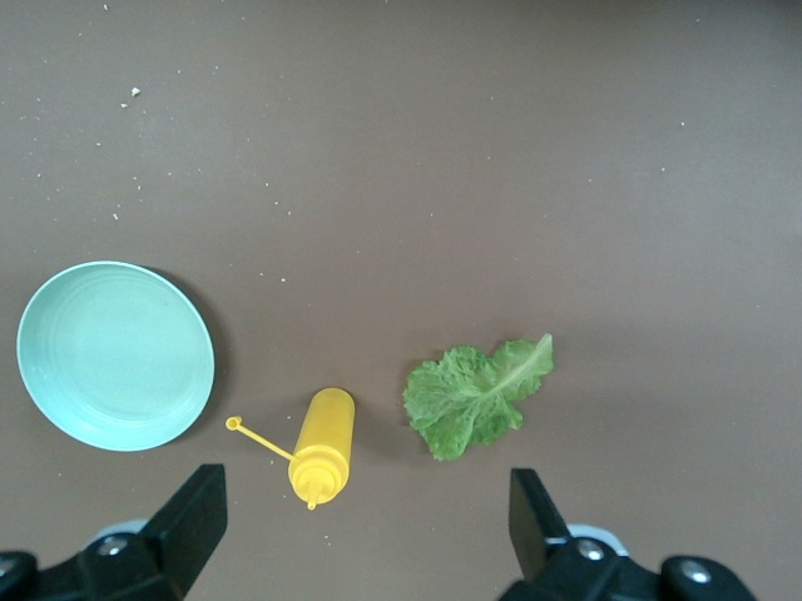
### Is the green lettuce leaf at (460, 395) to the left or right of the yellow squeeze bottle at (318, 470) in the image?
right

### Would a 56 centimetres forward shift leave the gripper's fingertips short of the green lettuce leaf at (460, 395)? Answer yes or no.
no

